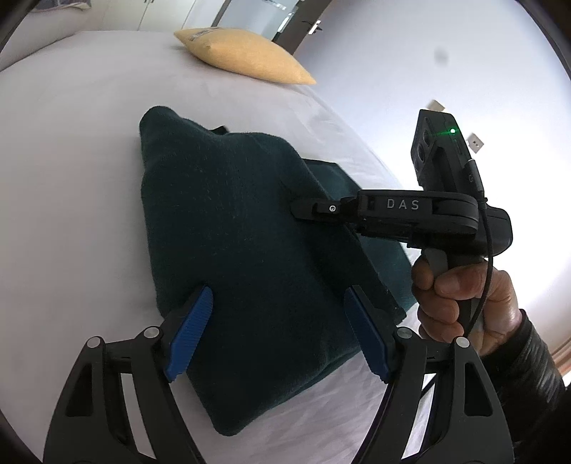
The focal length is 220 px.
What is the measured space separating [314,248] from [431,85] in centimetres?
176.2

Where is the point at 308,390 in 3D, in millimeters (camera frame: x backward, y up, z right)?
(-153, -137, 25)

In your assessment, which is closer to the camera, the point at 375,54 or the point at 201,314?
the point at 201,314

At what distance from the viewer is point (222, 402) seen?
0.300 feet

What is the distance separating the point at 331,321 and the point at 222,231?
0.09m

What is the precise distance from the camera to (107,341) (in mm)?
108

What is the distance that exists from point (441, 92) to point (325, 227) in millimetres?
1713

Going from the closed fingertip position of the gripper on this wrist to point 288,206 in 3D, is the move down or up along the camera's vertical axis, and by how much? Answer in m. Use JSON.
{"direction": "up", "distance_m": 0.053}

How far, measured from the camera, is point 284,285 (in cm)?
13.3

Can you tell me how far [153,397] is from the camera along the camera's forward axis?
0.04 metres

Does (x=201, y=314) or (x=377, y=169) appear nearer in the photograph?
(x=201, y=314)

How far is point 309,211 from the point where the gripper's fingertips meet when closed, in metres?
0.06

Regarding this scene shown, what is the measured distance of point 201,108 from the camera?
1.108 feet

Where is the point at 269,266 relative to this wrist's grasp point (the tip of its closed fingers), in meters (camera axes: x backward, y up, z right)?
(-0.004, 0.014, -0.006)

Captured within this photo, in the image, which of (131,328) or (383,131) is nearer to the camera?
(131,328)

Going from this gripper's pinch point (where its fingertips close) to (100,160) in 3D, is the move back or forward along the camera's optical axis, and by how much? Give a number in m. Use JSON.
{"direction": "forward", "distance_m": 0.058}

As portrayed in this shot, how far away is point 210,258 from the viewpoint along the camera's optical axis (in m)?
0.12

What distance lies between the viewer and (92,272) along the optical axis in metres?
0.13

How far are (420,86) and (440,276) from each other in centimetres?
176.1

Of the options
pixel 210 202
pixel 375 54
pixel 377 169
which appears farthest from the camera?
pixel 375 54

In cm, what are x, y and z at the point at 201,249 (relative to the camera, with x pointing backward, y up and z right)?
(-12.2, -1.0, -4.5)

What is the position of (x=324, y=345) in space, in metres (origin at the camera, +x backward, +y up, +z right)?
(-0.121, -0.071, 0.028)

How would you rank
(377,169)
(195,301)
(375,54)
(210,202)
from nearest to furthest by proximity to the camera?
1. (195,301)
2. (210,202)
3. (377,169)
4. (375,54)

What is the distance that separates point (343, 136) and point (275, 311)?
0.55 metres

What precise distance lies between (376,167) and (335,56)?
1.83 meters

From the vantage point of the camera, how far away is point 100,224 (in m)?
0.15

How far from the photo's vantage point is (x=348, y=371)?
0.584 feet
